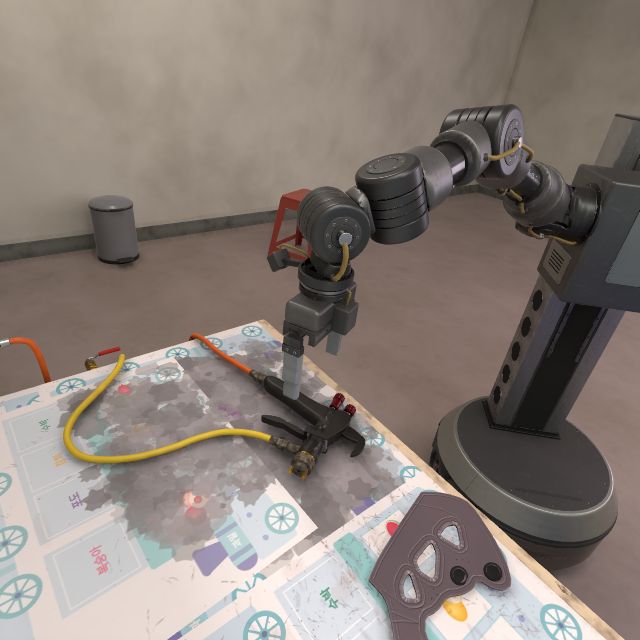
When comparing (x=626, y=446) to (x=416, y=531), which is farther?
(x=626, y=446)

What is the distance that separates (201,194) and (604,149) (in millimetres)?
2674

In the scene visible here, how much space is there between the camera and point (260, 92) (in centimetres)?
304.8

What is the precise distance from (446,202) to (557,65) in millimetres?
1673

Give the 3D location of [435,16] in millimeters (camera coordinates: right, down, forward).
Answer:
(999, -2625, 3680)

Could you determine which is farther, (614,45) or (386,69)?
(614,45)

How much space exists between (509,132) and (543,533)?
107.7 centimetres

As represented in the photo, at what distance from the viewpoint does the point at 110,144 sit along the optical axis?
8.606 feet

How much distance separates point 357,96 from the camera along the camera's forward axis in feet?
11.728

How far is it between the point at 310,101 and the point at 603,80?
292.8 cm

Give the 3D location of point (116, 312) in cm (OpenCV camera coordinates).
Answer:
(-106.2, -3.9, 222.0)

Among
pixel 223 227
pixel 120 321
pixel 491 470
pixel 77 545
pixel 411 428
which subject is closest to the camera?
pixel 77 545

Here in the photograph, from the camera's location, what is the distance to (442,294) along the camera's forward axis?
9.165ft

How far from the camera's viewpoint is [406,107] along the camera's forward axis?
3.969 meters

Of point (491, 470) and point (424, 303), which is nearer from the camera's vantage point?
point (491, 470)

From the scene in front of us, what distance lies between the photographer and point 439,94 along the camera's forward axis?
4.152 metres

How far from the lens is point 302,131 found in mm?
3409

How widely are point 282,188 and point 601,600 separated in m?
3.207

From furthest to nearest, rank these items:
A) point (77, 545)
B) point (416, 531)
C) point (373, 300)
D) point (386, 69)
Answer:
point (386, 69)
point (373, 300)
point (416, 531)
point (77, 545)

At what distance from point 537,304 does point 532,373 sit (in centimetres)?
21.8

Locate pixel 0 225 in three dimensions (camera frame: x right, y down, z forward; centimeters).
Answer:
(-185.7, -54.9, 247.3)

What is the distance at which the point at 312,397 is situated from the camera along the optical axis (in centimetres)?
72.0

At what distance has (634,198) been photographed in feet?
2.719
